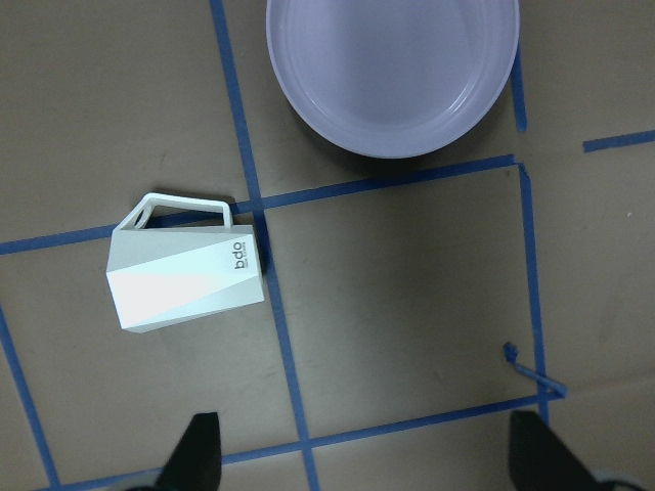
What's the as-the-crow-flies distance from the spot at (427, 358) to the spot at (246, 307)?
A: 12.1 inches
B: 7.0 inches
Answer: B
I'd like the distance from the camera to the spot at (626, 321).
A: 26.3 inches
B: 12.6 inches
C: 18.2 inches
Answer: C
What's the distance to the spot at (147, 31) from the camera position?
A: 5.4 inches
B: 9.0 inches
C: 14.8 inches
D: 24.3 inches
Answer: C
Tell which is farther away: the spot at (146, 299) or the spot at (183, 376).
A: the spot at (183, 376)
B: the spot at (146, 299)
Answer: A
Determine the distance from the spot at (146, 299) to the spot at (626, 321).
A: 4.1 inches
B: 8.4 inches
C: 35.8 inches
D: 17.4 inches
Answer: D
How far off is the spot at (427, 358) from whoever took this picture?
A: 26.1 inches
B: 17.8 inches
C: 12.2 inches
Answer: B
